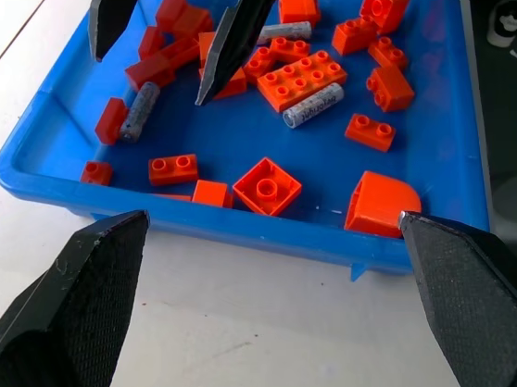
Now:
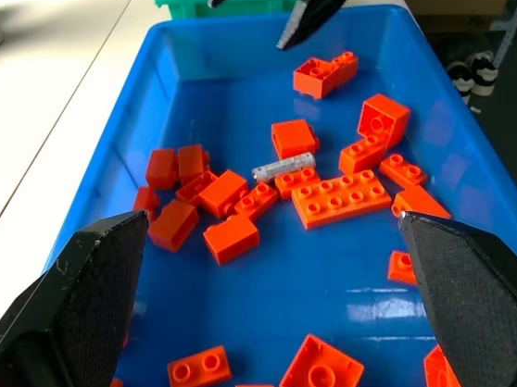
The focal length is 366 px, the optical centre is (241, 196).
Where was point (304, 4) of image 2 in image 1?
out of view
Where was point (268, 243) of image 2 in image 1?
[253, 91]
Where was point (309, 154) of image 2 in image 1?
[308, 23]
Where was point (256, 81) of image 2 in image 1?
out of view
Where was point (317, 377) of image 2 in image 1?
[263, 187]
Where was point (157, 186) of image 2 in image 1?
[163, 27]
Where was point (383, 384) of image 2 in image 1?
[314, 203]
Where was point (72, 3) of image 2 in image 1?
out of view
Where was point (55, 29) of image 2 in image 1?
out of view
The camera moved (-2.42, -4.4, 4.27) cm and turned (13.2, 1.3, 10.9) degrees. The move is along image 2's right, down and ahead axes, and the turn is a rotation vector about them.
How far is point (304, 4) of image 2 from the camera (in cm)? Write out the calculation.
Match in image 1: out of view, so can't triangulate
Estimated depth ≈ 19.9 cm
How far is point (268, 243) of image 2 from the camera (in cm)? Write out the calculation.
Match in image 1: (253, 91)
Lens distortion: small
With the camera's turn undone = (253, 91) rotated by (-13.2, -1.3, -10.9) degrees = (233, 178)
Shift in y = 178 − 243 = -65 px
Pixels from centre = 178 − 196 = -18 px
Depth = (focal length × move down − pixels from centre × move ahead) / shift = (366 × (-4.4) − (-18) × 4.27) / (-65) = (-1610.4 − (-76.86)) / (-65) = -1533.54 / (-65) = 23.6 cm
